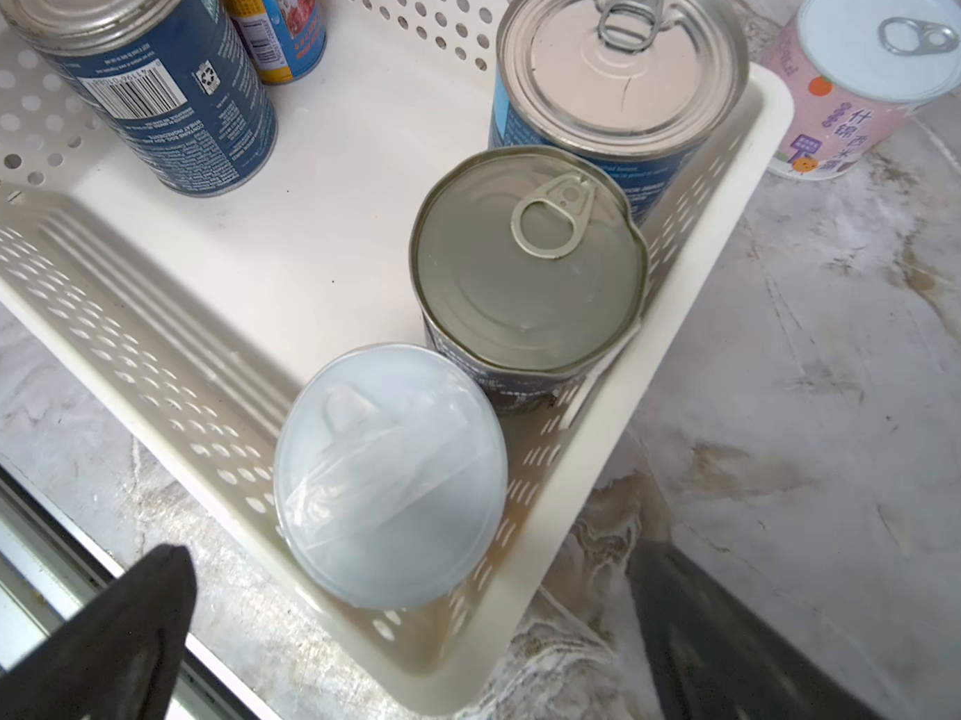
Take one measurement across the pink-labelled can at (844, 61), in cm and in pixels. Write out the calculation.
True size: about 7.2 cm
Endpoints: (801, 4), (897, 129)
Size in the image = sqrt((897 - 801)^2 + (129 - 4)^2) = 158 px
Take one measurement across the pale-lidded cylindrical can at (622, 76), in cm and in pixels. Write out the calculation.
True size: about 8.3 cm
Endpoints: (503, 17), (718, 124)
Size in the image = sqrt((718 - 503)^2 + (124 - 17)^2) = 240 px
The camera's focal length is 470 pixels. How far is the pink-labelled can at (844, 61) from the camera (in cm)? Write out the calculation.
Depth = focal length * true size / size in the image = 470 * 7.2 / 158 = 21.4 cm
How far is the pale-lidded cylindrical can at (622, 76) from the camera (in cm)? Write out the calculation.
Depth = focal length * true size / size in the image = 470 * 8.3 / 240 = 16.3 cm
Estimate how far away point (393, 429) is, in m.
0.151
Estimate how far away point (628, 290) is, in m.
0.142
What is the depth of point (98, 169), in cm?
30.1
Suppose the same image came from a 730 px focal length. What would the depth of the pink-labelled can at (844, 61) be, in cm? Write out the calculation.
Depth = focal length * true size / size in the image = 730 * 7.2 / 158 = 33.3 cm
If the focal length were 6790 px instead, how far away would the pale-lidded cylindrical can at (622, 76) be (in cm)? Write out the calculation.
Depth = focal length * true size / size in the image = 6790 * 8.3 / 240 = 234.8 cm
